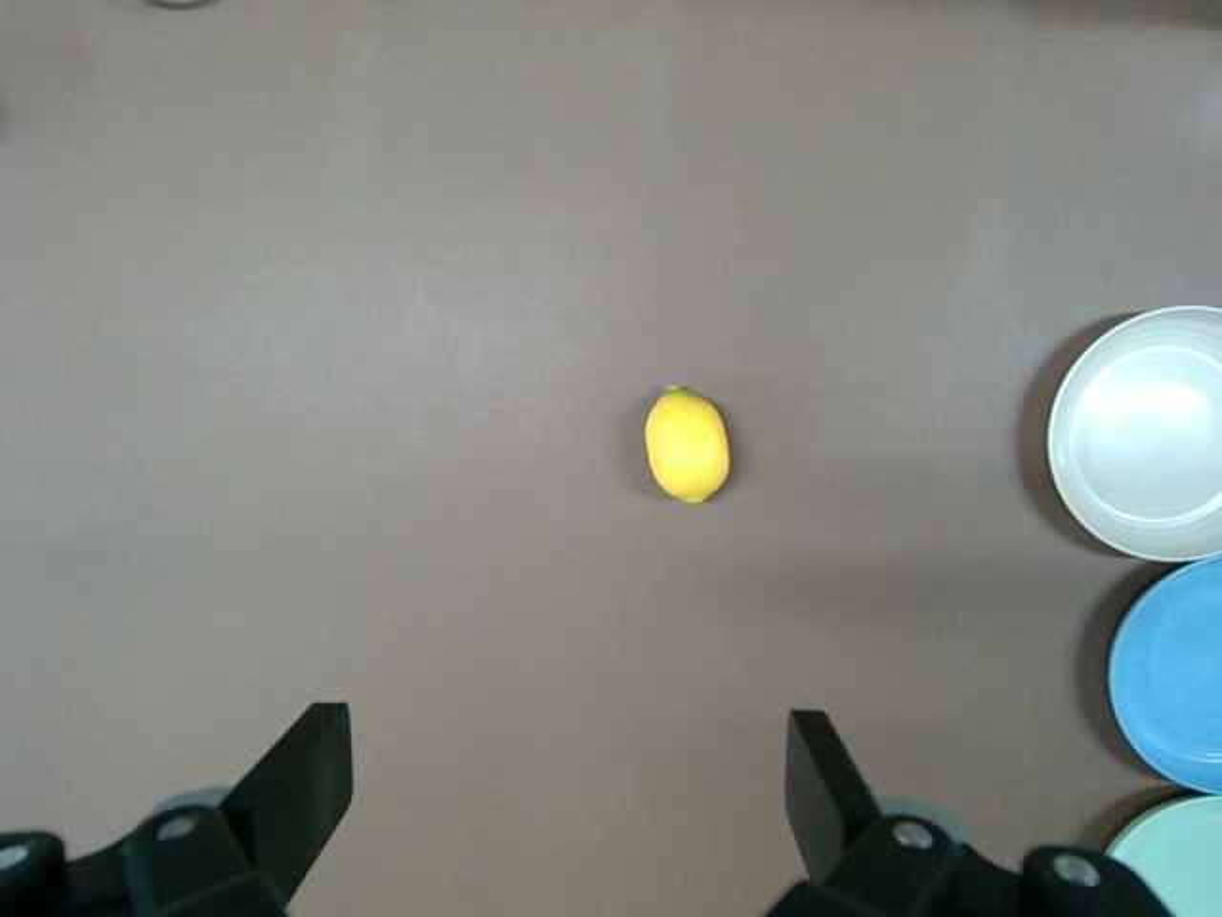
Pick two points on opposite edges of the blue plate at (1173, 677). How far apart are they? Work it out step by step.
Physical span ≈ 16.3 cm
Edge pixels: (1164, 577), (1164, 776)
Span in the image = 776 − 577 = 199 px
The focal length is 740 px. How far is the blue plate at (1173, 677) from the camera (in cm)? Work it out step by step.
Distance from the camera = focal length × physical span ÷ span in the image = 740 × 16.3 ÷ 199 = 60.6 cm
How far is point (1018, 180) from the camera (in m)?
0.579
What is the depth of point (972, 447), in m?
0.599
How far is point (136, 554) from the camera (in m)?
0.653
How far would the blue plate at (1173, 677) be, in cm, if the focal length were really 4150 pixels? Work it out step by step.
Distance from the camera = focal length × physical span ÷ span in the image = 4150 × 16.3 ÷ 199 = 339.9 cm
